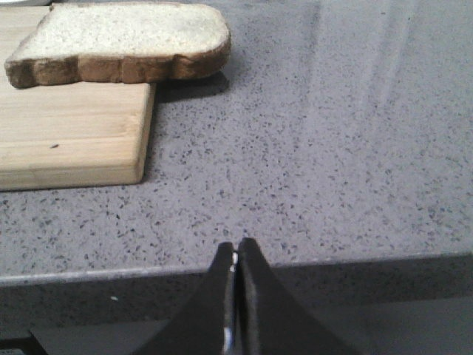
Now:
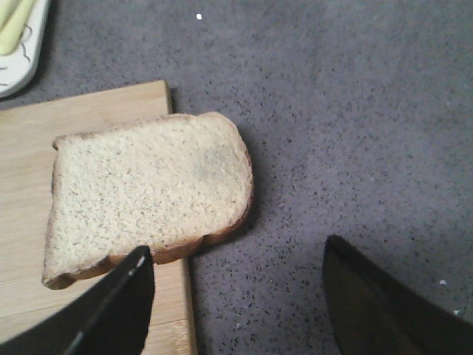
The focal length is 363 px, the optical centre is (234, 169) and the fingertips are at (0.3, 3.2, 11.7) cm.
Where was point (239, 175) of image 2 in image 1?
[216, 32]
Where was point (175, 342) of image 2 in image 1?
[125, 125]
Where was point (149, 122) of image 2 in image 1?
[142, 3]
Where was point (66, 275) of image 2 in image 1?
[30, 63]
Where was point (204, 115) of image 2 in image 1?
[193, 4]
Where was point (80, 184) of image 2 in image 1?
[66, 24]
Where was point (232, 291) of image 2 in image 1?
[193, 123]
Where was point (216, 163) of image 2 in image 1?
[197, 25]
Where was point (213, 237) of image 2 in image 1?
[183, 62]
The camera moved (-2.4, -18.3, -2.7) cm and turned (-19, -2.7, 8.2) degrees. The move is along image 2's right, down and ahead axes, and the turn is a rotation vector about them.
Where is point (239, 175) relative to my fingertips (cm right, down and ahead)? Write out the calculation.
Same point in image 1: (216, 32)
Lens distortion: small
Corrected for the turn = (216, 32) rotated by (19, 2.7, -8.2) degrees = (198, -127)
Parallax in y = -127 - 175 = -302 px
Pixels from centre = -127 - 169 = -296 px
Depth = (focal length * move down - pixels from centre * move ahead) / parallax = (363 * (-18.3) - (-296) * (-2.7)) / (-302) = (-6642.9 - 799.2) / (-302) = -7442.1 / (-302) = 24.6 cm
Right of the camera = (x - centre x) * depth / focal length = (239 - 234) * 24.6 / 363 = 0.3 cm
Down from the camera = (y - centre y) * depth / focal length = (175 - 169) * 24.6 / 363 = 0.4 cm
Offset = (right, down, depth) - fingertips = (0.3, 0.4, 24.6) - (0.3, 3.2, 11.7) = (0.0, -2.8, 12.9) cm
Between the fingers? no
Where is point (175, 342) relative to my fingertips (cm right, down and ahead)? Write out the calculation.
Same point in image 1: (125, 125)
Lens distortion: small
Corrected for the turn = (125, 125) rotated by (19, 2.7, -8.2) degrees = (120, 12)
Parallax in y = 12 - 342 = -330 px
Pixels from centre = 12 - 169 = -157 px
Depth = (focal length * move down - pixels from centre * move ahead) / parallax = (363 * (-18.3) - (-157) * (-2.7)) / (-330) = (-6642.9 - 423.9) / (-330) = -7066.8 / (-330) = 21.4 cm
Right of the camera = (x - centre x) * depth / focal length = (175 - 234) * 21.4 / 363 = -3.5 cm
Down from the camera = (y - centre y) * depth / focal length = (342 - 169) * 21.4 / 363 = 10.2 cm
Offset = (right, down, depth) - fingertips = (-3.5, 10.2, 21.4) - (0.3, 3.2, 11.7) = (-3.8, 7.0, 9.7) cm
Between the fingers? no
